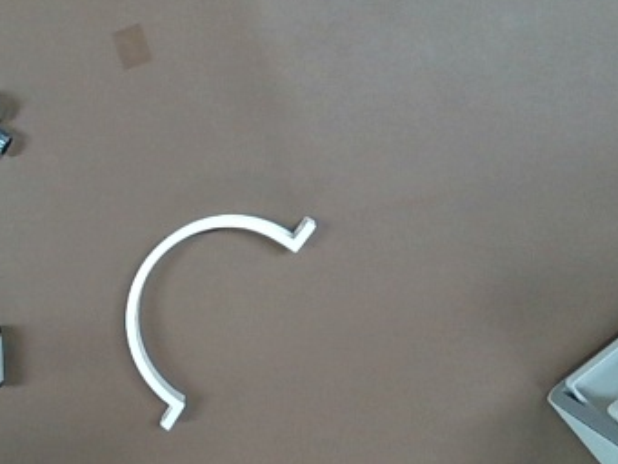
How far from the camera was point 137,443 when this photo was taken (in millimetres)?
553

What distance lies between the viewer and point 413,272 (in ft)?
1.878

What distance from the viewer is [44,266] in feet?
1.745

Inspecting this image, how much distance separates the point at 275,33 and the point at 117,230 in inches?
7.62

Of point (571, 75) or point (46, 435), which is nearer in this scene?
point (46, 435)

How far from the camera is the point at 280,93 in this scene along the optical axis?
54.7cm

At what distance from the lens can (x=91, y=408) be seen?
546 millimetres

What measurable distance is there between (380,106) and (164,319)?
0.236 m

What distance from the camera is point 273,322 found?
56.0 centimetres

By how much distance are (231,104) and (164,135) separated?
0.057 meters

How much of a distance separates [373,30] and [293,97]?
79mm

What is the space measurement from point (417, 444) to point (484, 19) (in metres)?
0.338

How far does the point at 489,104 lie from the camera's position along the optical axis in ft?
1.870

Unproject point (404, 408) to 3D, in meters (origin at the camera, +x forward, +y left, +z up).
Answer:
(0.580, -0.076, -0.143)

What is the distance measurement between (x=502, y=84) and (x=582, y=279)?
16.7 centimetres

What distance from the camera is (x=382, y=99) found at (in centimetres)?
55.8

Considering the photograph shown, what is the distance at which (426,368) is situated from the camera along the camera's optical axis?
0.580 meters

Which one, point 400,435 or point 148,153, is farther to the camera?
point 400,435

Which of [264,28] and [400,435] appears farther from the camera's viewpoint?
[400,435]

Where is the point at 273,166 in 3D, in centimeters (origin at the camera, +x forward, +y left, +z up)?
(55.1, 2.9, 5.0)

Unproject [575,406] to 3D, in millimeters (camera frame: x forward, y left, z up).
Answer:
(561, -200, -133)
